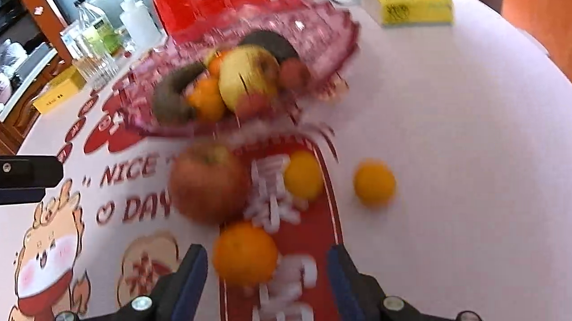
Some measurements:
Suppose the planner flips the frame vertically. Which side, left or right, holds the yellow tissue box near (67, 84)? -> left
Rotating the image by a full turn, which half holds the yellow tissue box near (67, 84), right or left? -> left
